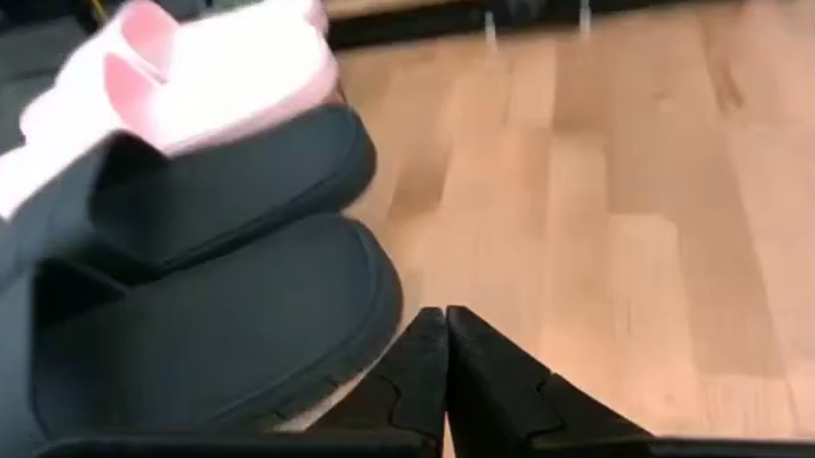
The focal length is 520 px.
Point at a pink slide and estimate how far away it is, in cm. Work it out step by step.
Position in the image: (201, 82)
Endpoints: (22, 125), (325, 22)
Apparent size = sqrt((325 - 22)^2 + (125 - 22)^2) = 320 px
Real size: about 22.2 cm
Depth = focal length * real size / apparent size = 520 * 22.2 / 320 = 36.1 cm
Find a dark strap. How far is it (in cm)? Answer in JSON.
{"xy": [55, 232], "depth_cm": 22.4}
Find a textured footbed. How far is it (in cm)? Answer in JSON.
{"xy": [233, 190], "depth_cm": 26.8}
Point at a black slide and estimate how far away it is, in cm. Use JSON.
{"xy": [140, 212], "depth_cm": 27.0}
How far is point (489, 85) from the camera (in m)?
0.570
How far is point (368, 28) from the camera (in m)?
0.701
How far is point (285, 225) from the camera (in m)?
0.244
